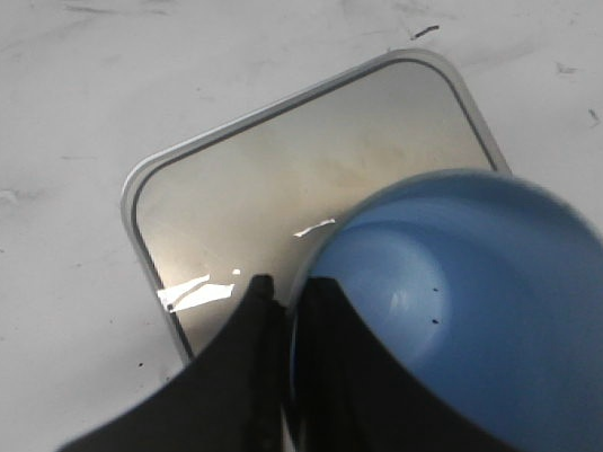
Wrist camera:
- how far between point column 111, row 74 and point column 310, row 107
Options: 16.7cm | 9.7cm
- 9.7cm
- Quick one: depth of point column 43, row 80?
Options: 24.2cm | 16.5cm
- 24.2cm
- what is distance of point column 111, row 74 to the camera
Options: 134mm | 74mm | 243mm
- 243mm
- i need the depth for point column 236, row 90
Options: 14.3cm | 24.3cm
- 24.3cm
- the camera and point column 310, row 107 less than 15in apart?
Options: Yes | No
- Yes
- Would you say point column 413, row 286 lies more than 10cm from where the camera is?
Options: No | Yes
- Yes
